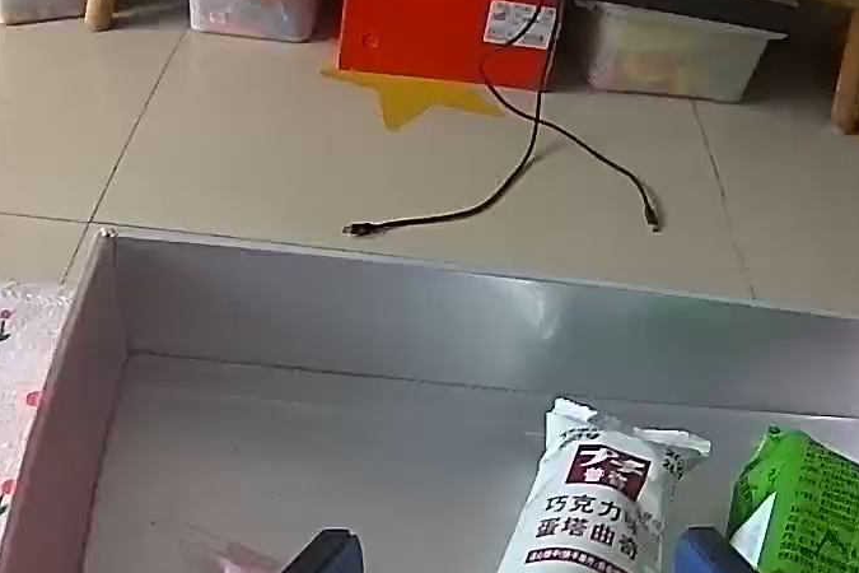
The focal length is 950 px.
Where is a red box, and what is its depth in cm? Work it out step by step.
Position in the image: (409, 23)
Opposite edges: (342, 4), (551, 36)
Apparent size = √((551 - 342)² + (36 - 4)²) = 211 px
Actual size ≈ 21.6 cm
Distance from the camera = focal length · actual size / apparent size = 950 · 21.6 / 211 = 97.3 cm
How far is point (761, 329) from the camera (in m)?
0.265
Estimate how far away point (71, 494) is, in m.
0.197
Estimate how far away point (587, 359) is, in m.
0.266
